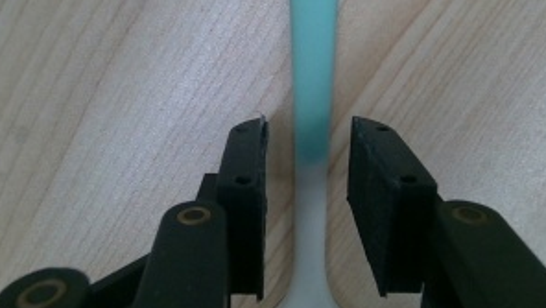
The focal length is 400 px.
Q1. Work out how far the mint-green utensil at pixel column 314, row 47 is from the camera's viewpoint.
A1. roughly 10.8 centimeters

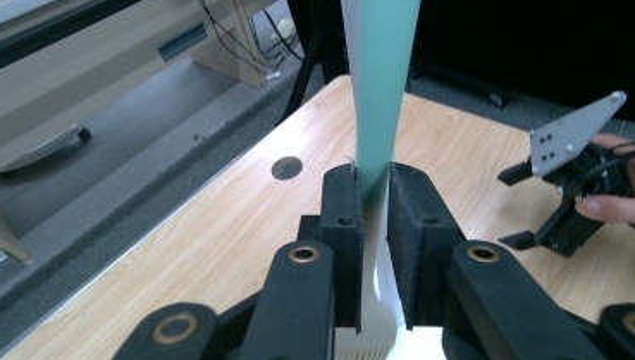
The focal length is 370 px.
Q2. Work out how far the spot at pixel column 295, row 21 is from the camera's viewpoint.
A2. roughly 169.3 centimeters

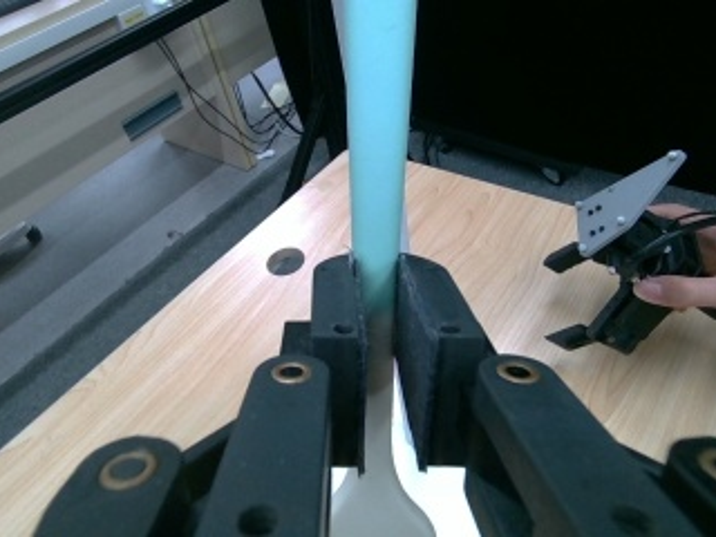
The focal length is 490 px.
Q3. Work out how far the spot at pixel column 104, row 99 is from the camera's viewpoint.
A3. roughly 129.6 centimeters

